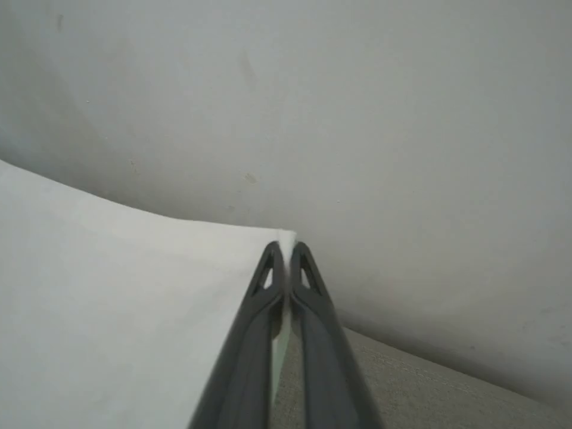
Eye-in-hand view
**Question:** How far away from the viewer does the spot at pixel (25,157) sit? Measure in mm. Digits only.
**Answer:** 338

**Question:** What is the true 3D distance from the spot at pixel (435,97) to the spot at pixel (364,43)? Measure in mm. Digits only.
**Answer:** 43

**Question:** Tell me how far into the scene the spot at pixel (95,70) sits, measured from the camera. Measure in mm. Digits only.
**Answer:** 205

**Question:** Estimate how far from the lens the spot at pixel (103,130) is. Measure in mm. Digits only.
**Answer:** 253

**Question:** Answer this for the image: the spot at pixel (14,55) closer to the camera than the spot at pixel (435,97)? Answer yes or no.
**Answer:** No.

**Question:** From the camera's point of view, which is nearer: the spot at pixel (49,71) or the spot at pixel (364,43)?
**Answer:** spot at pixel (364,43)

**Question:** What's the as-the-crow-flies distance from the spot at pixel (25,157) to the spot at pixel (95,70)? Measure in mm. Digits only.
**Answer:** 220

